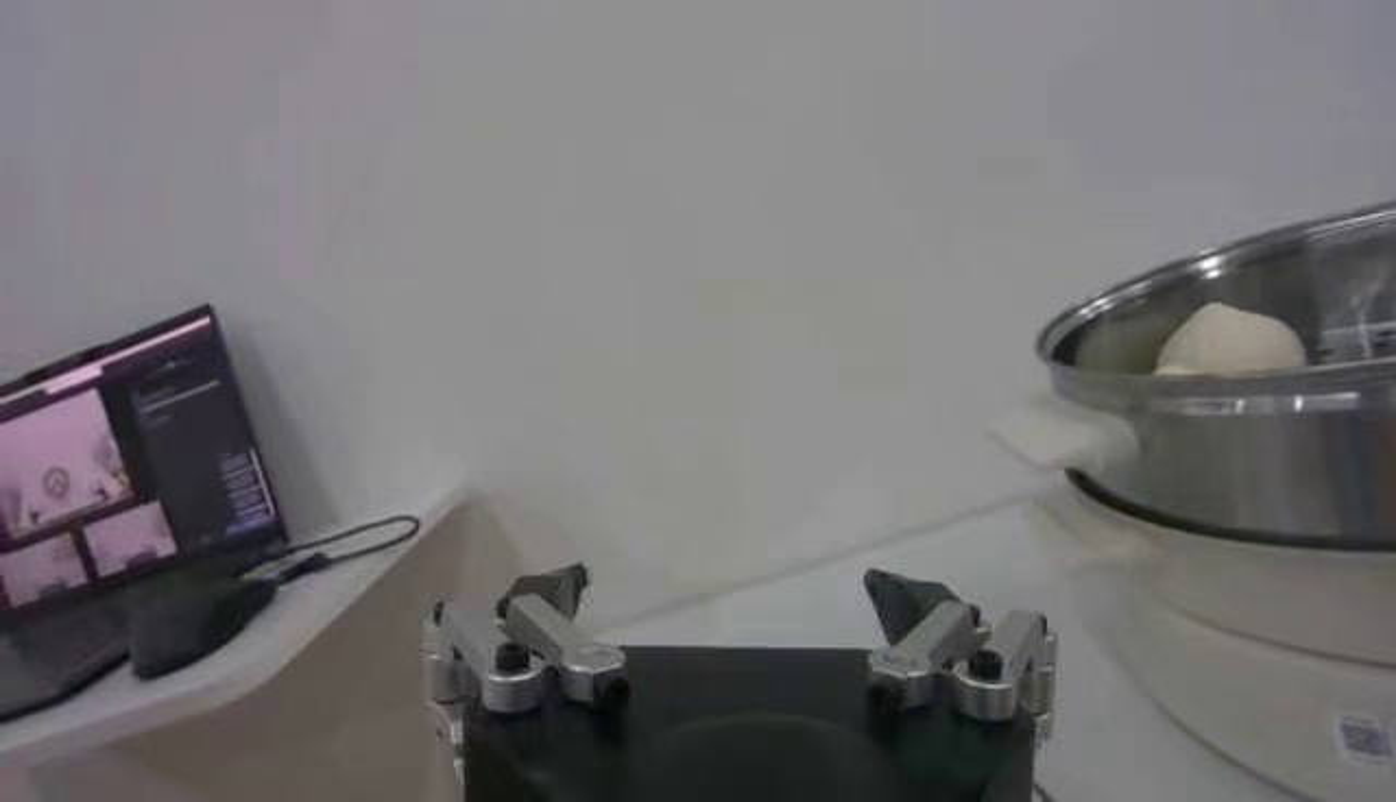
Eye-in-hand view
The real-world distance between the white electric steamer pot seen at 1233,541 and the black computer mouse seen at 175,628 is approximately 0.603 metres.
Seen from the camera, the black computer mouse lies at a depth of 0.470 metres.
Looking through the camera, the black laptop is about 0.726 metres away.
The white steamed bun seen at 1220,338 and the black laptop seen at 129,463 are 0.950 metres apart.
